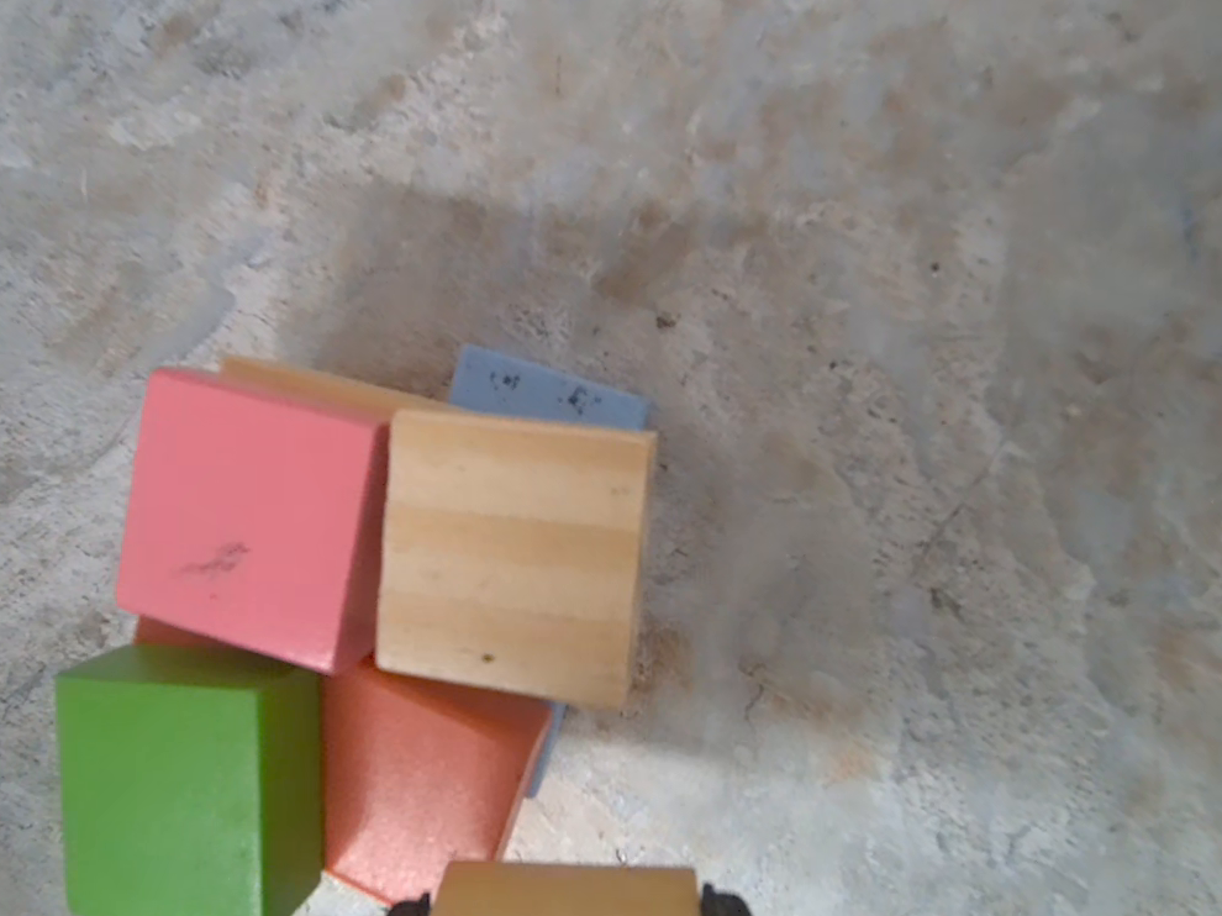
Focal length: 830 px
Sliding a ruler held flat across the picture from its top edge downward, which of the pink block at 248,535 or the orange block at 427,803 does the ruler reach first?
the pink block

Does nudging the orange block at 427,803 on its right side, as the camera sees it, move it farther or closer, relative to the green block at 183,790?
closer

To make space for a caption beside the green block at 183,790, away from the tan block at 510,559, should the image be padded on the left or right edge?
left

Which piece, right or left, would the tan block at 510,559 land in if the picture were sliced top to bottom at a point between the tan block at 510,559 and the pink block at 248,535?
right

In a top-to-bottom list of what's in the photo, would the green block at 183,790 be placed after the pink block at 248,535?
yes

